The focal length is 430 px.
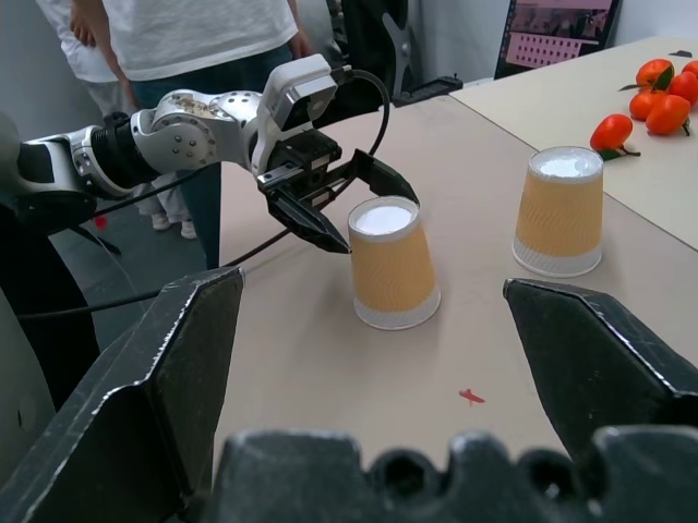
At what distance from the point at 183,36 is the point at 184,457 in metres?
0.928

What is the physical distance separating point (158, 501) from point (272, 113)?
11.64 inches

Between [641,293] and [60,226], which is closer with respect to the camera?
[641,293]

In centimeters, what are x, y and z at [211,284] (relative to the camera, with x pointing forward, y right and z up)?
(8.1, -2.5, -0.5)

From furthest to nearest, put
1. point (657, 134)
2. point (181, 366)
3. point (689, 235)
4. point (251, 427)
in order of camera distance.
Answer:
point (657, 134)
point (689, 235)
point (251, 427)
point (181, 366)

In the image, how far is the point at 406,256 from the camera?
30.8cm

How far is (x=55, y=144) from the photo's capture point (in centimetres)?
38.6

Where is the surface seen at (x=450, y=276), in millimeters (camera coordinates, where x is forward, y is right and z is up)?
(373, 93, -16)

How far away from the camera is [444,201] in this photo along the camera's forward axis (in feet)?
1.545

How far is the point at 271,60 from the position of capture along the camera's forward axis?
88.8 centimetres

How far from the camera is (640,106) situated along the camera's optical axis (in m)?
0.522

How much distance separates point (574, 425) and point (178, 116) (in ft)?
1.233

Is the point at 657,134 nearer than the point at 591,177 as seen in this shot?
No

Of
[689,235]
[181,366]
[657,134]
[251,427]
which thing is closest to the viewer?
[181,366]

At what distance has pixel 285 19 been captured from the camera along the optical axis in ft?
2.837

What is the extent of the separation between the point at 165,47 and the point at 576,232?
2.680 ft

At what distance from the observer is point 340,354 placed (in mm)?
327

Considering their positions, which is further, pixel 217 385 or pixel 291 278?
pixel 291 278

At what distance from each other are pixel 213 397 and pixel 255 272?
1.155ft

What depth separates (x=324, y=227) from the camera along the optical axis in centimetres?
31.4

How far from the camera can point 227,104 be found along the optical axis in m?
0.374

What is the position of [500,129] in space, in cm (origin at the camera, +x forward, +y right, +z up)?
(59.8, 21.9, 18.1)
